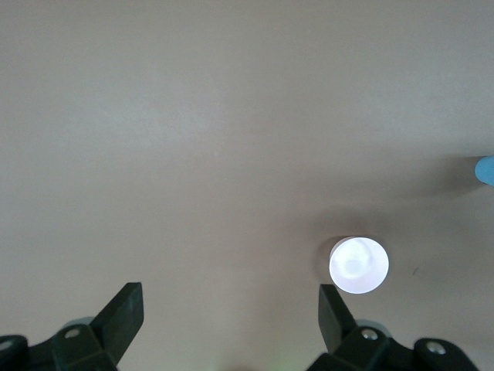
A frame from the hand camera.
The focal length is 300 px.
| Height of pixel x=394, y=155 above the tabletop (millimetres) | 0 |
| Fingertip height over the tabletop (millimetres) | 458 |
